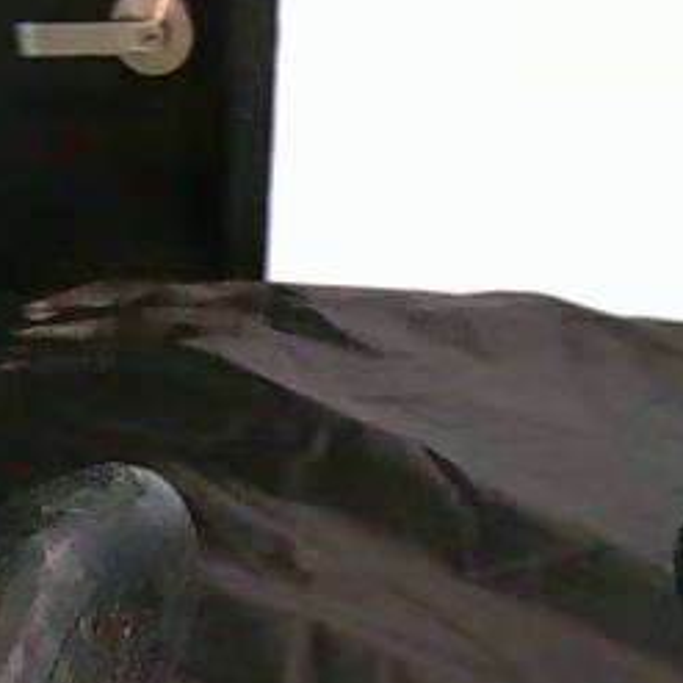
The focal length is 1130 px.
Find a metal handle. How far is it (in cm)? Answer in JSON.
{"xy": [147, 31], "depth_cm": 76.9}
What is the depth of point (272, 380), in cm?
56.1
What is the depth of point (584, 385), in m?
0.610
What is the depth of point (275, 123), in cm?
75.9
